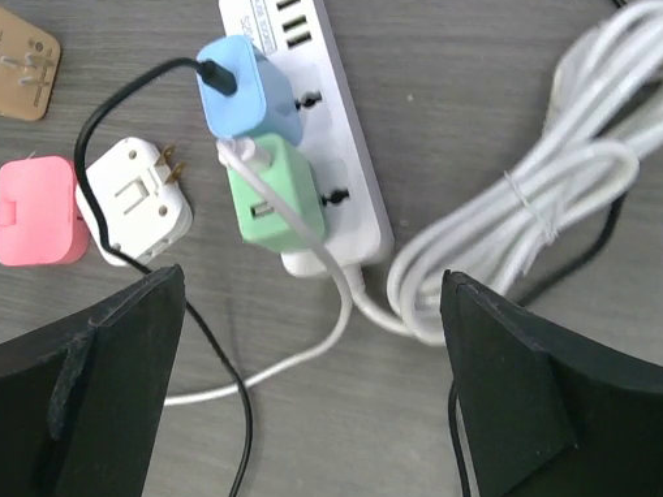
From the camera's view, if a tape measure were pulled out from the gripper to reach the white adapter seen at (x=136, y=201), which way would it extend, right or left? Return JSON.
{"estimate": "left"}
If a box is put right beside the white power strip on its right-hand side in the picture, is it horizontally closer to the pink cube adapter seen at (x=38, y=229) than the white power strip is? Return JSON.
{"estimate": "no"}
Is the claim 'the pink cube adapter seen at (x=38, y=229) is not on the right side of the photo' correct? Return JSON.
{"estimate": "yes"}
If a robot wrongly reported which side of the green plug seen at (x=257, y=220) the white adapter seen at (x=136, y=201) is on, what did it report, right or left? Return JSON.
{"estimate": "right"}
Under the rule 'ignore the pink cube adapter seen at (x=38, y=229) unless it is the nearer of it and the blue plug seen at (x=245, y=86) to the lens', is the pink cube adapter seen at (x=38, y=229) ignored? Return JSON.
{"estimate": "yes"}
